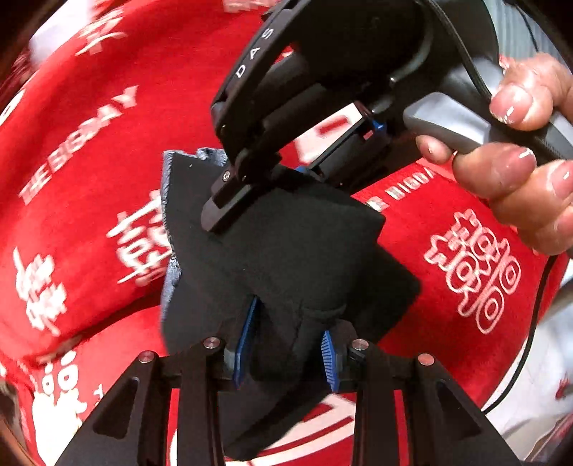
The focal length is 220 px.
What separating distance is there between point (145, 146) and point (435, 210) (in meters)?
0.502

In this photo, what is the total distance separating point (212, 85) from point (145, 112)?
0.117 meters

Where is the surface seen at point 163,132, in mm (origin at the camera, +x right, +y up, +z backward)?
(-194, 175, -273)

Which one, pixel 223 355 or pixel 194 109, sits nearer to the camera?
pixel 223 355

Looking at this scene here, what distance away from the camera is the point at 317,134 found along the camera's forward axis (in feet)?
1.220

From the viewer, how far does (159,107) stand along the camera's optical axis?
0.837 feet

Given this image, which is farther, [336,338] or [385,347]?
[385,347]

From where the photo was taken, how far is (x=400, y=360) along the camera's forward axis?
7.0 centimetres

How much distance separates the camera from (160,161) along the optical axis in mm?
288

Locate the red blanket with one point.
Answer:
(90, 172)

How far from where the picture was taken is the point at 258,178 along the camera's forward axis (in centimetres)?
10.9

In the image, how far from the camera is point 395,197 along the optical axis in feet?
1.222

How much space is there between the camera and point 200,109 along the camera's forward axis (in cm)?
28.2

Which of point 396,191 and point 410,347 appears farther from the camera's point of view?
point 396,191

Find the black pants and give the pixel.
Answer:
[287,258]

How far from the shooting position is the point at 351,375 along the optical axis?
0.067 metres

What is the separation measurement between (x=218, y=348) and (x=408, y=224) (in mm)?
348

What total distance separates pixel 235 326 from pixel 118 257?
350 mm

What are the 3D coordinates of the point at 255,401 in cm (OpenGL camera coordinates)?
(-2.1, -10.3, -11.8)
